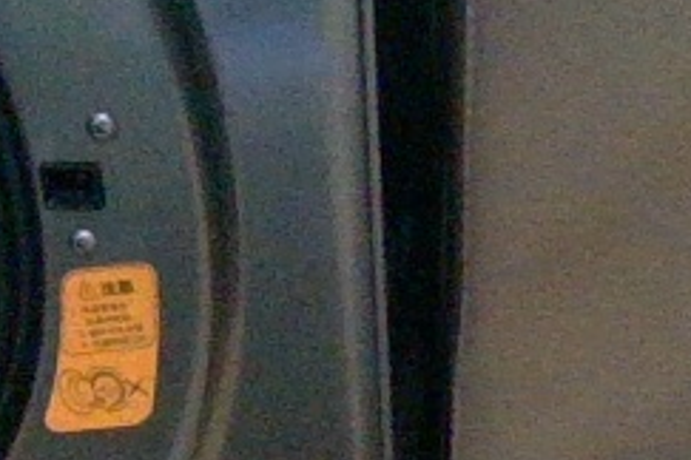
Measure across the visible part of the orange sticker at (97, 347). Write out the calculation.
Actual size ≈ 3.0 cm
Edge pixels: (61, 347), (157, 347)
Size in the image = 157 − 61 = 96 px
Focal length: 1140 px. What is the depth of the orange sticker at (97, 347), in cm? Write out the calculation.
Distance = focal length × actual size ÷ size in the image = 1140 × 3.0 ÷ 96 = 35.6 cm
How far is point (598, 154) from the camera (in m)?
0.307
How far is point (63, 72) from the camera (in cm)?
29.4
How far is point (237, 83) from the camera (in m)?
0.290
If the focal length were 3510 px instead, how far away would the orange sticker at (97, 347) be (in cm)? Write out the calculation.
Distance = focal length × actual size ÷ size in the image = 3510 × 3.0 ÷ 96 = 109.7 cm
